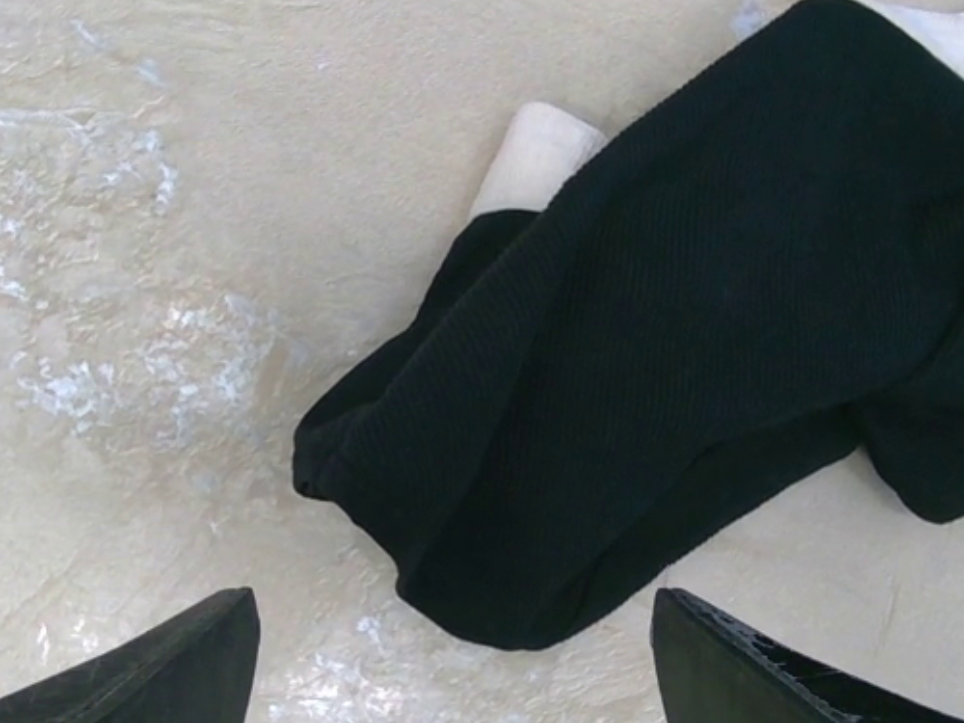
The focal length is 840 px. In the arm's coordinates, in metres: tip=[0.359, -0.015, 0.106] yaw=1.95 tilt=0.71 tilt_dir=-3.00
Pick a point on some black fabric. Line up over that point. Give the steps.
Black fabric: pixel (783, 295)
Going straight down, the gripper lands at: (418, 553)
Gap right in the picture ≈ 0.099 m
Gap up in the picture ≈ 0.059 m
Picture right, in the arm's axes = (cos(yaw), sin(yaw)) = (cos(1.95), sin(1.95)) = (-0.370, 0.929)
Picture up, in the arm's axes = (-sin(yaw), cos(yaw)) = (-0.929, -0.370)
Move = gap right · picture right + gap up · picture up = 0.099 · (-0.370, 0.929) + 0.059 · (-0.929, -0.370) = (-0.091, 0.070) m
Goal = tip + move = (0.359, -0.015) + (-0.091, 0.070) = (0.268, 0.055) m
Length of the move = √((-0.091)² + 0.070²) = 0.115 m
Lined up to begin with (within 0.02 m)? 0.115 ≥ 0.02, so no
